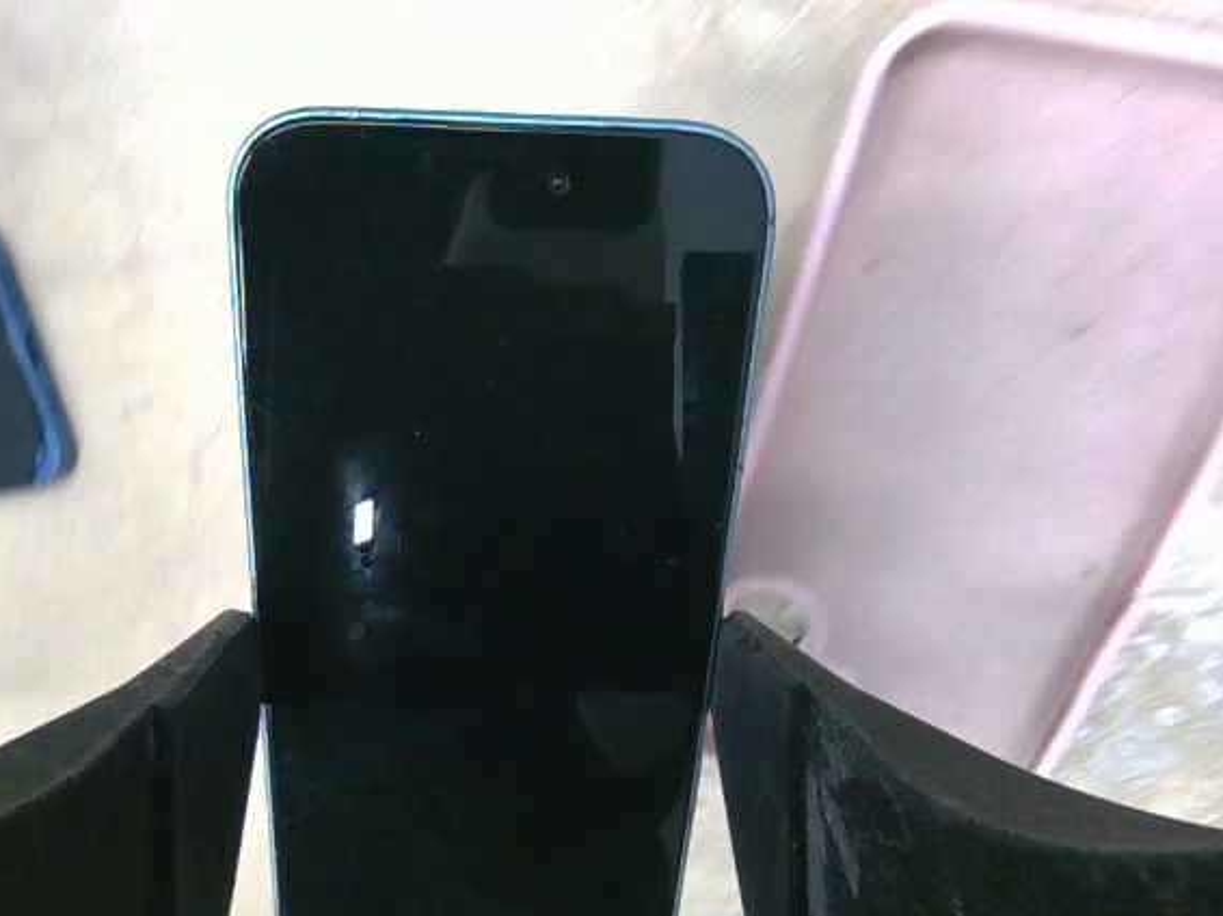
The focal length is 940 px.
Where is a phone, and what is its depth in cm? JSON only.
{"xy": [498, 275], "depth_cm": 12.1}
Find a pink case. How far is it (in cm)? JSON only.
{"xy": [1103, 184], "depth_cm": 15.4}
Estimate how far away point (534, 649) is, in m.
0.140
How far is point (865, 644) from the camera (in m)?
0.195
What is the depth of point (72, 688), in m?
0.287
